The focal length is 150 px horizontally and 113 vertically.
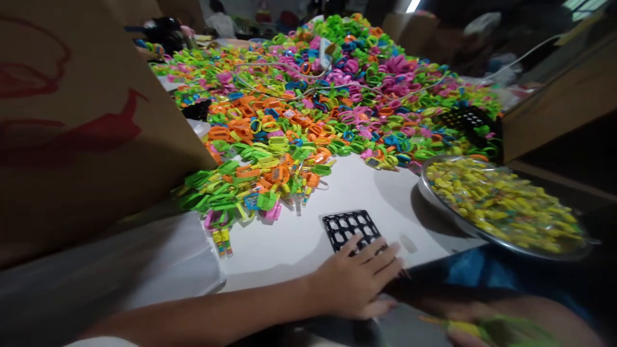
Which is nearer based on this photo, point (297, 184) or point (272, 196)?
point (272, 196)

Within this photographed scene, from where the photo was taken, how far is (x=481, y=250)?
2.575 feet

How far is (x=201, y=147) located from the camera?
0.33m

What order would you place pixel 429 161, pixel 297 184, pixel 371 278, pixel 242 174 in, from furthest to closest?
1. pixel 429 161
2. pixel 297 184
3. pixel 242 174
4. pixel 371 278

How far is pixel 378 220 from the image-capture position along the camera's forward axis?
37.8 centimetres

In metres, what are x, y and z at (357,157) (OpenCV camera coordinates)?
(0.199, -0.082, 0.560)

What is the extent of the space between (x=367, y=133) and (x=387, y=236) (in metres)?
0.47

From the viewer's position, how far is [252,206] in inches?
13.66

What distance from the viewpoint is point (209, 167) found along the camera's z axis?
390mm

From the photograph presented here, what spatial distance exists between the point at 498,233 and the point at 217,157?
2.281 feet

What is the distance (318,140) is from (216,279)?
1.798 feet

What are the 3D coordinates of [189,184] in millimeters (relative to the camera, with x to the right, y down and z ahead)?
(-266, 32, 352)

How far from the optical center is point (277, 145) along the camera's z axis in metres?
0.47

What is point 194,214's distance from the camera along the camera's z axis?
1.081 feet

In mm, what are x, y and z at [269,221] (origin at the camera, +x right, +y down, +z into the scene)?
(-77, 143, 343)

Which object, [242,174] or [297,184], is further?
[297,184]

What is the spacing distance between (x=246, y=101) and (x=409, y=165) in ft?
2.17

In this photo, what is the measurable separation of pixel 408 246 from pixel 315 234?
0.710 ft

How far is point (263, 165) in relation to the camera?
380 millimetres

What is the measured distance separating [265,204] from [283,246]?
0.12 m

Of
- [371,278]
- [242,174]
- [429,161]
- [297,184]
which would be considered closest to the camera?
[371,278]

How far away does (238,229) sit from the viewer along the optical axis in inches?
13.02
